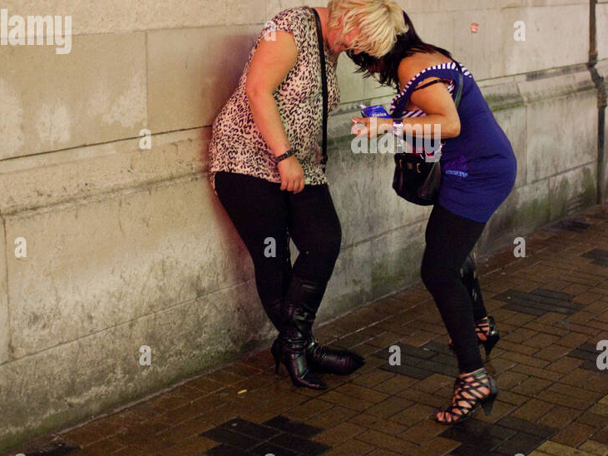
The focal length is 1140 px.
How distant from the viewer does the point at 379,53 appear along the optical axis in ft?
15.0

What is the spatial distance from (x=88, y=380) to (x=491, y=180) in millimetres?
1875

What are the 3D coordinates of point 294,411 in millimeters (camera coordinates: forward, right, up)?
(4917, -37, -783)

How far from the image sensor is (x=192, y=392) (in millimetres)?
5179

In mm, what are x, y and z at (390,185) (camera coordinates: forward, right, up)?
(6644, 506, 246)

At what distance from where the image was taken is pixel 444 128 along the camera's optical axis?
4.52m

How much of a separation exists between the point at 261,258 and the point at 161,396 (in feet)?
2.47

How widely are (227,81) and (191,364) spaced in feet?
4.41

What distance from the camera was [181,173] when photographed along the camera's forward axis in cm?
522

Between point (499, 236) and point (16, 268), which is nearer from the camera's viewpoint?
point (16, 268)

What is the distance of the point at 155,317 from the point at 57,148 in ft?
2.94

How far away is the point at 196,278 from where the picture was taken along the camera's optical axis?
5338 mm

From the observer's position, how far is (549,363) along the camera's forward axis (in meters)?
5.46

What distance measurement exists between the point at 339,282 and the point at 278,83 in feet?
5.58

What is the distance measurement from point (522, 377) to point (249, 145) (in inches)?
66.0

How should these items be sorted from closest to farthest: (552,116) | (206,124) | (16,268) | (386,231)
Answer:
(16,268) < (206,124) < (386,231) < (552,116)

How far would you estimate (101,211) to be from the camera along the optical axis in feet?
15.9

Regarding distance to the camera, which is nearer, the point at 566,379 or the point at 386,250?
the point at 566,379

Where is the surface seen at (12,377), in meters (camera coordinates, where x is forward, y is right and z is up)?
(4.53, -1.12, -0.57)

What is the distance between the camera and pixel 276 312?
5.15 m

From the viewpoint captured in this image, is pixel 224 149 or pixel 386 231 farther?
pixel 386 231

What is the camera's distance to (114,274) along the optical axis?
4.91m

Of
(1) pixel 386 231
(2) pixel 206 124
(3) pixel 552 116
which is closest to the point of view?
(2) pixel 206 124
